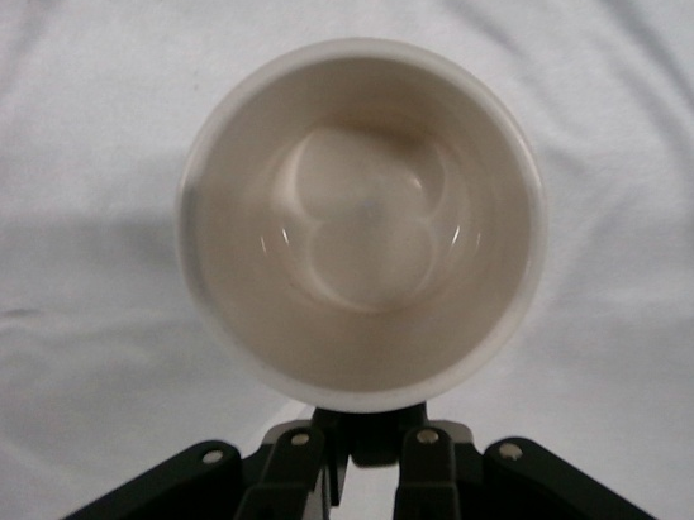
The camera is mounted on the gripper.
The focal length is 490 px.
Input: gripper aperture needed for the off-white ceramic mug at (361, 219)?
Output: Close to 10.3 centimetres.
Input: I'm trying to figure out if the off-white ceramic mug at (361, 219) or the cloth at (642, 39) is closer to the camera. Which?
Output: It's the off-white ceramic mug.
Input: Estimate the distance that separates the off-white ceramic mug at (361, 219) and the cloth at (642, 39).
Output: 21.3 centimetres
